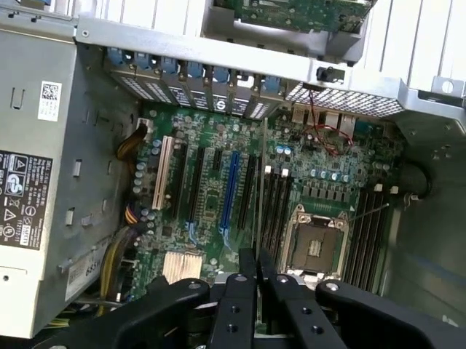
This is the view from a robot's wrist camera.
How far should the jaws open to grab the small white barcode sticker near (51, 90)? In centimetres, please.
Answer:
1.3 centimetres
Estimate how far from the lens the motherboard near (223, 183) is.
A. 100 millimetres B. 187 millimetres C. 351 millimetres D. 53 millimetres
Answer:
C
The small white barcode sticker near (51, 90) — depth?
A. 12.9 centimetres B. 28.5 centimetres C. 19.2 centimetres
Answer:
C
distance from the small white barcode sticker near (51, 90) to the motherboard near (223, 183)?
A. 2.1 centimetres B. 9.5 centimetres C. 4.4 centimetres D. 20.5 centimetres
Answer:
D
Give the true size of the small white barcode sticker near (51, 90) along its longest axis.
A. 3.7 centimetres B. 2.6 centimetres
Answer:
B
